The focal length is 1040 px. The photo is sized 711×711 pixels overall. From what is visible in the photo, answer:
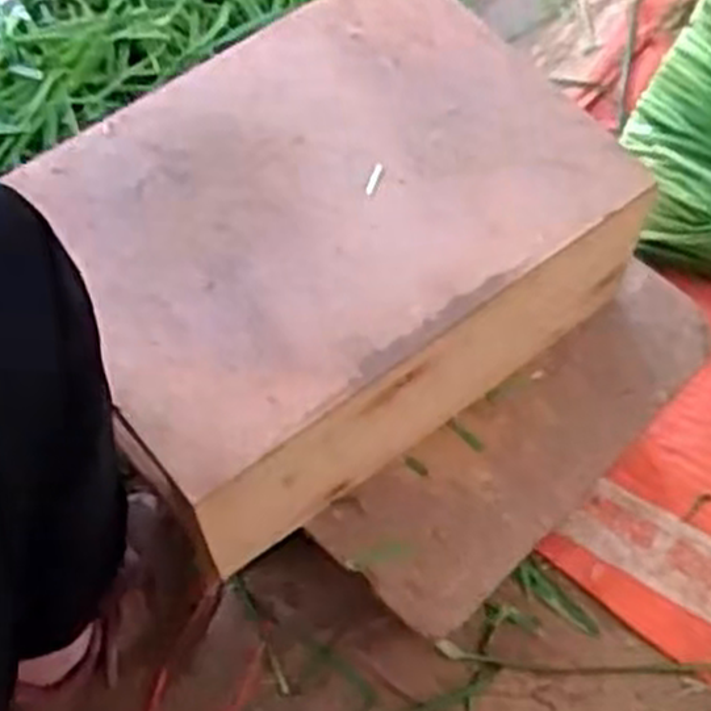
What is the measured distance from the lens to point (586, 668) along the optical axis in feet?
2.606

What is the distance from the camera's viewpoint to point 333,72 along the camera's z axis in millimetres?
735

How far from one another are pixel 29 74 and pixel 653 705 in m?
0.737

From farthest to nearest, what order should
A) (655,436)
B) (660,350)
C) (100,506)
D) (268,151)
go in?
(655,436), (660,350), (268,151), (100,506)

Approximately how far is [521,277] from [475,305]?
37 mm

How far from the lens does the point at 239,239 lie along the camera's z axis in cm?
66.6

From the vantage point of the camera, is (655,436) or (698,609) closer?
(698,609)

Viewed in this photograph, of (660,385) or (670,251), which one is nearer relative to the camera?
(660,385)

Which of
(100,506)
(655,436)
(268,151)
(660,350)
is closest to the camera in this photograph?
(100,506)

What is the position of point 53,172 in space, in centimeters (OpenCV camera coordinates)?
(-19.1, -11.3, 68.6)

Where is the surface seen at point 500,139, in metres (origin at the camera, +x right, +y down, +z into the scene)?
(0.095, -0.139, 0.710)

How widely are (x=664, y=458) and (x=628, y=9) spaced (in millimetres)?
514

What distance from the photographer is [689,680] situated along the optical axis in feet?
2.566

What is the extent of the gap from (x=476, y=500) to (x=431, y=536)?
0.040m

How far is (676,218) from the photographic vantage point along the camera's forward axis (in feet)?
3.068

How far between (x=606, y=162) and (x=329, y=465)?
0.876 feet

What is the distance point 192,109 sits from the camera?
0.704m

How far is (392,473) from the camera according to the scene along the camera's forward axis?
719mm

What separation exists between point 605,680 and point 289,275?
404 millimetres

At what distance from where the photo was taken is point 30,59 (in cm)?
94.2

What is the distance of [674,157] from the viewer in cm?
95.6

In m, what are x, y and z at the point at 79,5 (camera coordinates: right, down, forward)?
(-0.241, -0.301, 0.965)

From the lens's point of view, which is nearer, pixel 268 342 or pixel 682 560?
pixel 268 342
